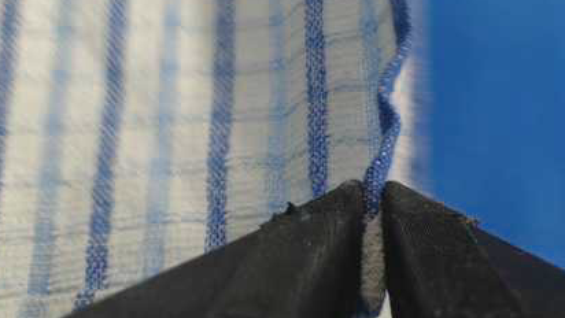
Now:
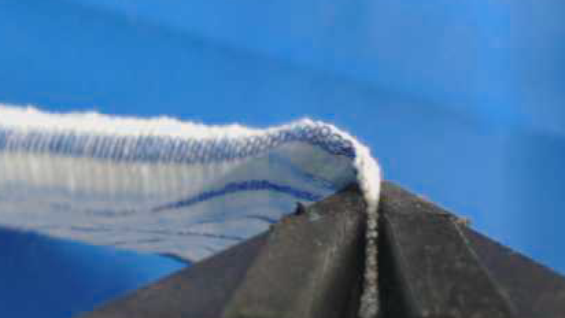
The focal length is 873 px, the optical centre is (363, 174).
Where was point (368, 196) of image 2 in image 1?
moved
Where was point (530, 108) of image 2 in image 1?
out of view
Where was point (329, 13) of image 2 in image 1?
out of view
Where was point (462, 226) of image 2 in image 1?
on the gripper
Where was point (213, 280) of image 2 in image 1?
on the gripper
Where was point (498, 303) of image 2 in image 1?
on the gripper
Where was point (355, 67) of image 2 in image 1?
out of view
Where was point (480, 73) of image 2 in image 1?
out of view
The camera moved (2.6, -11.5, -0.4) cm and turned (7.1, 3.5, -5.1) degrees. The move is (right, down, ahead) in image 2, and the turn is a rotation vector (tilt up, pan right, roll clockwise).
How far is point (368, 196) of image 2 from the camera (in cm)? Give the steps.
Match in image 1: it moved, so can't triangulate
Depth ≈ 14.1 cm
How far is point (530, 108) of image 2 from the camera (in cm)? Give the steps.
Match in image 1: out of view, so can't triangulate
Depth ≈ 39.8 cm
